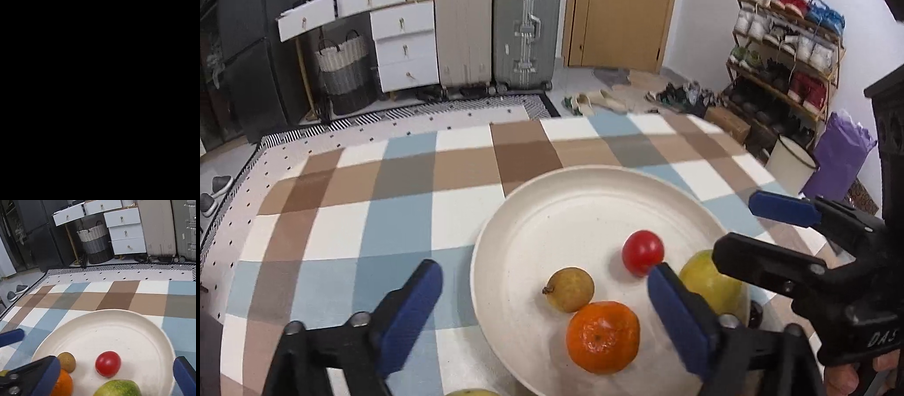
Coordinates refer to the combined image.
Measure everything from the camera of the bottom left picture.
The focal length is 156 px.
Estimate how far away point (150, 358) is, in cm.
19.2
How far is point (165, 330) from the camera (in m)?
0.227
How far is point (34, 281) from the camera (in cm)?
190.8
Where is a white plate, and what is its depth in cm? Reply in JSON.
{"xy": [110, 320], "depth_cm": 25.0}
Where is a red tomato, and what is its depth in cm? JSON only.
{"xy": [107, 363], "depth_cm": 17.6}
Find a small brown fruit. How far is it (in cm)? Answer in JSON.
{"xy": [67, 361], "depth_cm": 19.1}
